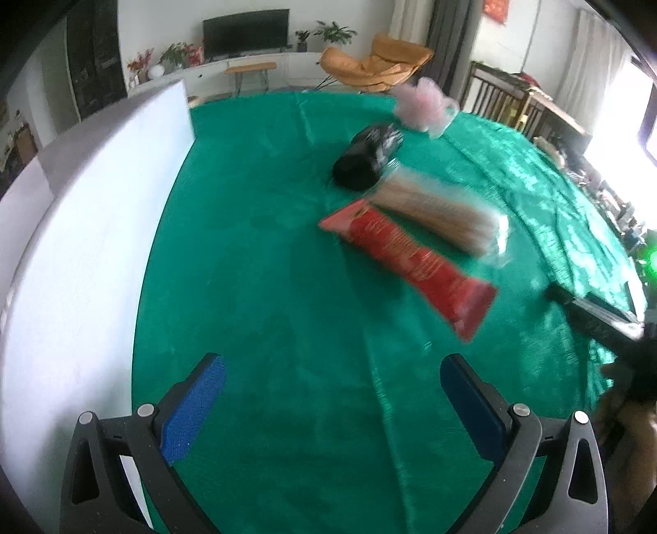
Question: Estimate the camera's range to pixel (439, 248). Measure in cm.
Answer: 20.2

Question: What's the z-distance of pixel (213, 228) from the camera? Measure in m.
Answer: 0.195

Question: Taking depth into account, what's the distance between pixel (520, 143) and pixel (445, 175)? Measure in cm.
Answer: 45.5

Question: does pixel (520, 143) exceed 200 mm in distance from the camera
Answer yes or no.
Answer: Yes

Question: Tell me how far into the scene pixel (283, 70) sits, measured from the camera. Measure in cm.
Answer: 180.1

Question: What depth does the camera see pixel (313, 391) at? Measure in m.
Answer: 0.134

